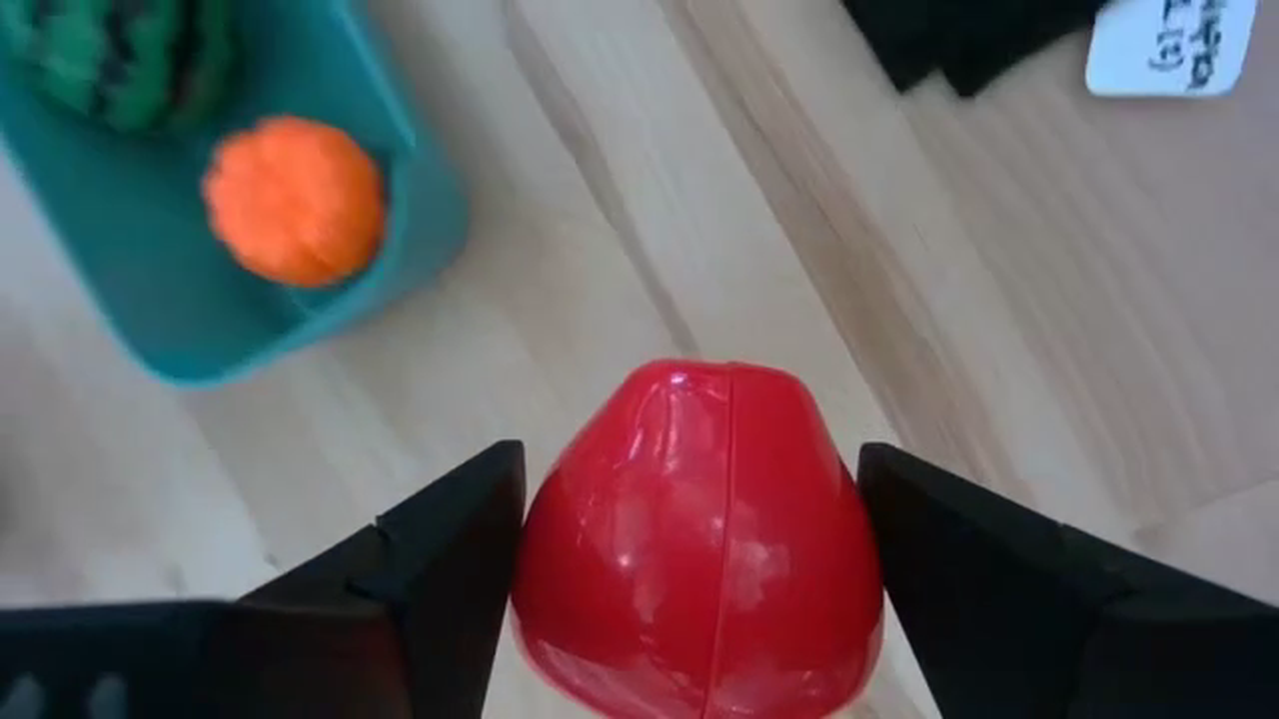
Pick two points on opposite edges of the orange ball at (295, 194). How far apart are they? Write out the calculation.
Physical span ≈ 4.9 cm
Edges: (274, 281), (314, 122)
Span in pixels = √((314 − 274)² + (281 − 122)²) = 164 px
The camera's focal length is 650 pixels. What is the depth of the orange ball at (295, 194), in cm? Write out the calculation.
Depth = focal length × physical span ÷ span in pixels = 650 × 4.9 ÷ 164 = 19.4 cm
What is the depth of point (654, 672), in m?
0.08
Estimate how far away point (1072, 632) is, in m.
0.06
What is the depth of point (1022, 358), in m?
0.19
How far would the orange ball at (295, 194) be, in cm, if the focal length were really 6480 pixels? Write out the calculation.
Depth = focal length × physical span ÷ span in pixels = 6480 × 4.9 ÷ 164 = 193.6 cm
